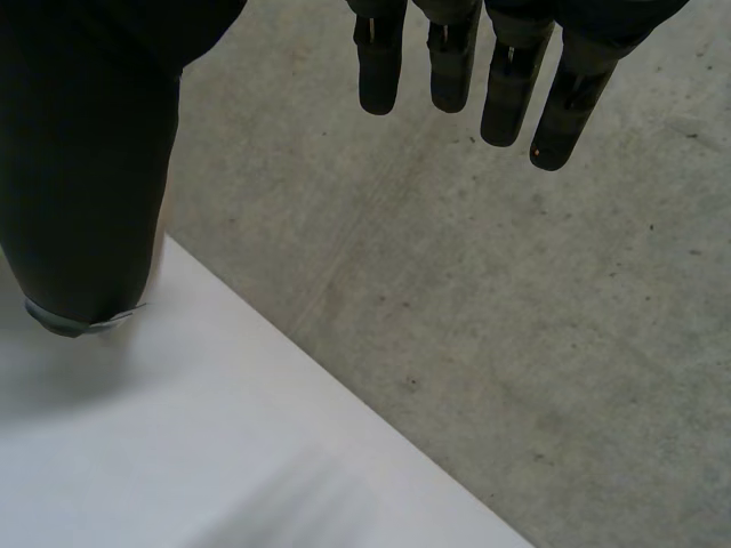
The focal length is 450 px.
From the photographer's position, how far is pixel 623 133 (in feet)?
1.921

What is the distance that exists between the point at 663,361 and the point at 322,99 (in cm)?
62.3

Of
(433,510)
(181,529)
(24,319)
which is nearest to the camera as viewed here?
(181,529)

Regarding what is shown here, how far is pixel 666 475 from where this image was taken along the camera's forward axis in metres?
0.568

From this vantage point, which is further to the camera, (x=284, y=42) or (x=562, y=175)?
(x=284, y=42)

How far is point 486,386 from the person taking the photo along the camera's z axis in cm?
64.9

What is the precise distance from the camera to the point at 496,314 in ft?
2.111

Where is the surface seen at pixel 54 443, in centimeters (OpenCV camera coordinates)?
(-23.9, 13.5, 34.7)

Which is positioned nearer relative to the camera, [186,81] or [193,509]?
[193,509]

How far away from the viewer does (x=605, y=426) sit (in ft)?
1.946

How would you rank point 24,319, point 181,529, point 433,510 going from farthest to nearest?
point 433,510 → point 24,319 → point 181,529

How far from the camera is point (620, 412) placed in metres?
0.587

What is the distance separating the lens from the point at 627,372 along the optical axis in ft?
1.916

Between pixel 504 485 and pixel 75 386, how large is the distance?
55.9cm

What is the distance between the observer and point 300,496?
449 millimetres

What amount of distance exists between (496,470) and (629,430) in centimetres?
18.6

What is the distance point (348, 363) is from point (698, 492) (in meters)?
0.488

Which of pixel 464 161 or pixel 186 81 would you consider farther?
pixel 186 81

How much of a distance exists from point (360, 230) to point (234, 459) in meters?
0.392

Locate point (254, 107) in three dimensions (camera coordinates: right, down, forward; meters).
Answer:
(-0.188, -0.284, 0.785)

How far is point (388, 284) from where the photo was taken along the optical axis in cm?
70.0

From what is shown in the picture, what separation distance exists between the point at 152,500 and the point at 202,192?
0.587 meters

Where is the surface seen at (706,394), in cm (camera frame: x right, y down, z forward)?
(42.8, 15.4, 55.3)
